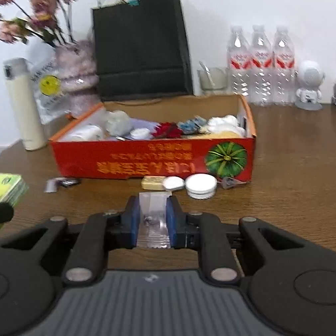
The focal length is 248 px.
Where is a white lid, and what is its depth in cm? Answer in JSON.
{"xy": [200, 185], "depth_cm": 32.2}
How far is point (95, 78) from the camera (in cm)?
71.2
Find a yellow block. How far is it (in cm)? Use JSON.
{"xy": [154, 181], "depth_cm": 35.3}
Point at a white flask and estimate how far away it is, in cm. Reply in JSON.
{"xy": [22, 102], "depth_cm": 52.6}
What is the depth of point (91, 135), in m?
0.433
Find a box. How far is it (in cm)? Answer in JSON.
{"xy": [151, 160], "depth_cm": 35.9}
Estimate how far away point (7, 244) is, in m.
0.068
